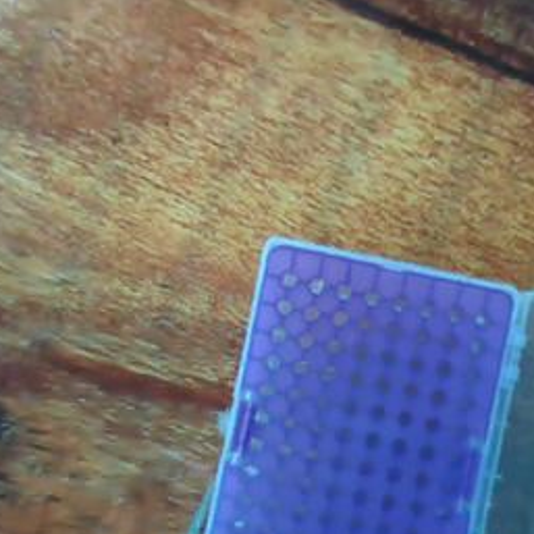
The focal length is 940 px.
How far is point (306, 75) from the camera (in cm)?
34.3
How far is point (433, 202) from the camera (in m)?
0.342
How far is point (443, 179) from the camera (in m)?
0.342
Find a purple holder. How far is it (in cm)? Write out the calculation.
Position in the image: (375, 348)
Edges: (233, 415), (483, 465)
Size in pixels = √((483 − 233)² + (465 − 415)²) = 255 px
Real size ≈ 8.0 cm
Depth = focal length × real size ÷ size in pixels = 940 × 8.0 ÷ 255 = 29.5 cm
